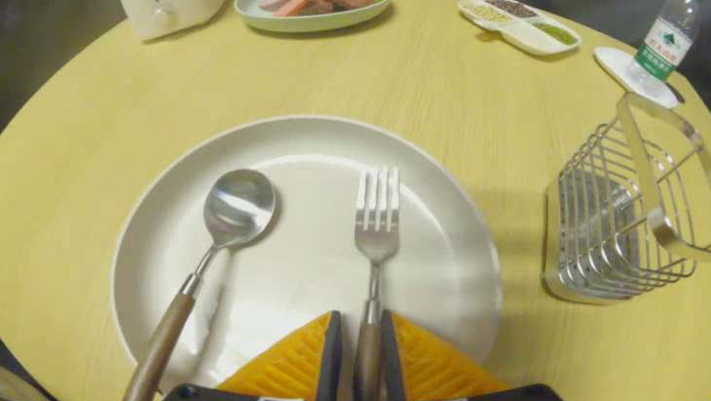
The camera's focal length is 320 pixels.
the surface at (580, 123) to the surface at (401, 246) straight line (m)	0.234
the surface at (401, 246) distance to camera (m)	0.177
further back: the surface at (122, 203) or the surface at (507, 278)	surface at (122, 203)
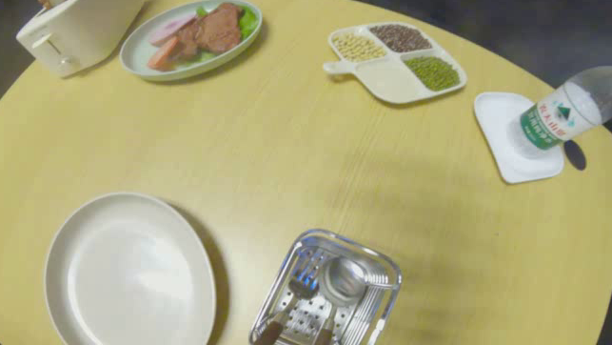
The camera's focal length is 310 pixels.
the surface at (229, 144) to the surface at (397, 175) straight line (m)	0.185
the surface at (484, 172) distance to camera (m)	0.332
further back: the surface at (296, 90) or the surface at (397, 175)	surface at (296, 90)
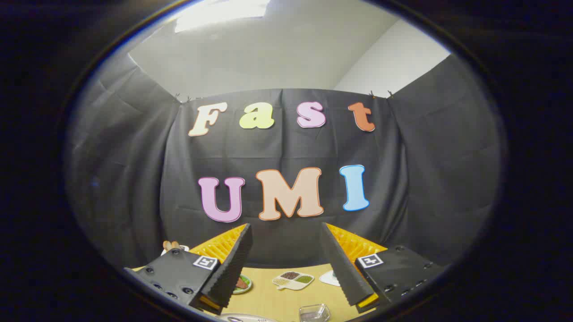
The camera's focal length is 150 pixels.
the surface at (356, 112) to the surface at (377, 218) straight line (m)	0.834
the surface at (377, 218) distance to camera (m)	0.686
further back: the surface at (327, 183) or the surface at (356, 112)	surface at (356, 112)
